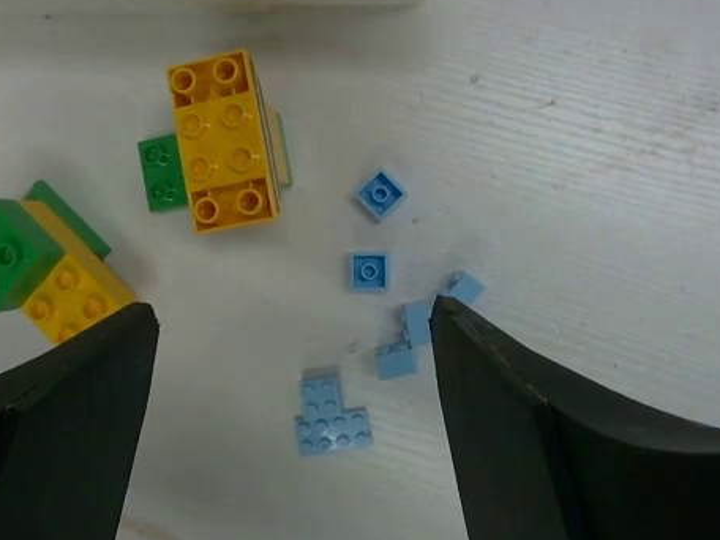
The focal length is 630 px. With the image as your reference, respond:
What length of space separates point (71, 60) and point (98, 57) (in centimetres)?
1.3

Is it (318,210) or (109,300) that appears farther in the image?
(318,210)

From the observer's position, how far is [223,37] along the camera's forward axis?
0.873 feet

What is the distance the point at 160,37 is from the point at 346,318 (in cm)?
15.0

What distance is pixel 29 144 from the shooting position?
0.276 metres

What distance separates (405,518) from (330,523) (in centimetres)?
3.2

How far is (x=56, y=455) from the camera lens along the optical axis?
0.301 ft

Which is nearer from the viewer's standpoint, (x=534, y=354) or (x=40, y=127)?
(x=534, y=354)

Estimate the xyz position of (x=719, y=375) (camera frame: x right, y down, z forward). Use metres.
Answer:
(0.142, 0.041, 0.260)

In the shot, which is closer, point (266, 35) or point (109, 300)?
point (109, 300)

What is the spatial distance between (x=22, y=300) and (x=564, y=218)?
0.718 ft

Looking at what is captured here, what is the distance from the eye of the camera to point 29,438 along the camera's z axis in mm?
83

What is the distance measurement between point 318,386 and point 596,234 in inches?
5.14

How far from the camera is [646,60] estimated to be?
9.98 inches

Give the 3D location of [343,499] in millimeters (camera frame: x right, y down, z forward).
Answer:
(-8, 99, 275)

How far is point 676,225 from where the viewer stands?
0.844 feet

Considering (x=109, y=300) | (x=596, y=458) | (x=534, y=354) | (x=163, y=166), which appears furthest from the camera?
(x=163, y=166)

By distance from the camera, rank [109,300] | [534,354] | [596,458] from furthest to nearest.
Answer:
[109,300]
[534,354]
[596,458]

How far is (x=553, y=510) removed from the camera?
0.256ft

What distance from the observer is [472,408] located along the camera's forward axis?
0.378ft

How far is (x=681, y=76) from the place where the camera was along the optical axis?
0.830ft

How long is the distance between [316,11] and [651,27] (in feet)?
0.448

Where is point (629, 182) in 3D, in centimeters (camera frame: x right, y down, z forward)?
(10.8, -3.6, 25.7)
